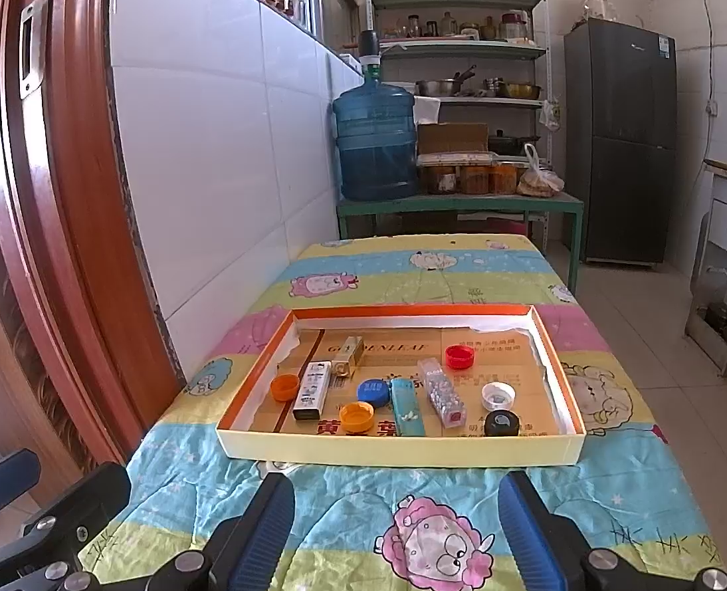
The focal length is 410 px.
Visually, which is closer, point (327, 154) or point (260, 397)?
point (260, 397)

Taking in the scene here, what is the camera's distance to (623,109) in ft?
5.707

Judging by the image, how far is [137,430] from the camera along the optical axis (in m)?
0.379

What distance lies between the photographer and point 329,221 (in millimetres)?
1217

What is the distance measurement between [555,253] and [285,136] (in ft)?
6.349

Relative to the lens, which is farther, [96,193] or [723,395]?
[723,395]

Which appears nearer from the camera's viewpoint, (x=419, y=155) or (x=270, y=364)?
(x=270, y=364)

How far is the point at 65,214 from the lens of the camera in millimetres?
295

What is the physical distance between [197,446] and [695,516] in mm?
432

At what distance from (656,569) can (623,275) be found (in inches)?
87.46

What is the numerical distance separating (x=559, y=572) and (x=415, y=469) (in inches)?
9.51

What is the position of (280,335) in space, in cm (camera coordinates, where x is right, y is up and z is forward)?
(-9.6, -4.4, 46.8)

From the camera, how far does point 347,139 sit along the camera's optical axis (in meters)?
1.286

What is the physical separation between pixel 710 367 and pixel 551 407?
139.2 centimetres

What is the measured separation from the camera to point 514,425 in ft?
0.996

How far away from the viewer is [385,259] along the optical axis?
76.8 cm

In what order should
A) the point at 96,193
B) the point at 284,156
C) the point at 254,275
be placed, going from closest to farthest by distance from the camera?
the point at 96,193 → the point at 254,275 → the point at 284,156

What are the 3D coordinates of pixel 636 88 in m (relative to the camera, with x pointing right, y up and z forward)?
(1.424, 1.237, 1.664)

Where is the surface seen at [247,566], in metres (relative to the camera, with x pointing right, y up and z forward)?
(-0.027, -0.056, 0.071)

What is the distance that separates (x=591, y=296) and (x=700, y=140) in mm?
1260

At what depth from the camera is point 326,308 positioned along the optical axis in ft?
1.661

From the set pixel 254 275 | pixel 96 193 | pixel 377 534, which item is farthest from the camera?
pixel 254 275

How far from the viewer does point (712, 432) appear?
842mm
